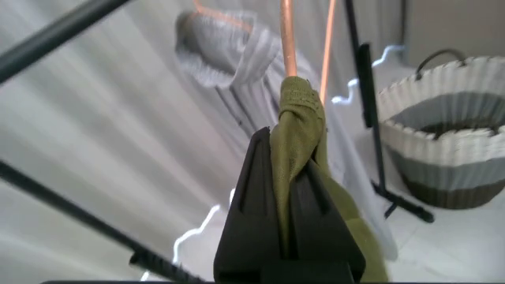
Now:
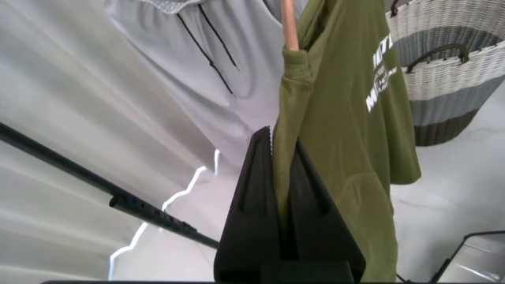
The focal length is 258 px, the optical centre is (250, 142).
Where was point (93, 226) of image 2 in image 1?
[104, 260]
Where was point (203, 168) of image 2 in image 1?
[218, 207]
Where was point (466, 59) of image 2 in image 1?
[496, 132]
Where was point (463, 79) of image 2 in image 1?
[494, 149]
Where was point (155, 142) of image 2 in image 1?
[175, 180]
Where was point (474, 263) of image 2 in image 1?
out of view
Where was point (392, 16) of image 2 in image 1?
[418, 79]
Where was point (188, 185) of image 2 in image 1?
[201, 223]
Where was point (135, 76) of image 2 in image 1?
[163, 118]
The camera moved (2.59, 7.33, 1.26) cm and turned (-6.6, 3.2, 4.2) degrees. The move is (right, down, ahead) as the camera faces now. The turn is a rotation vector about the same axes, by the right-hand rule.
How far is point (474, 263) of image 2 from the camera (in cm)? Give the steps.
In image 1: out of view, so can't triangulate
Depth by eye ~ 61.0 cm
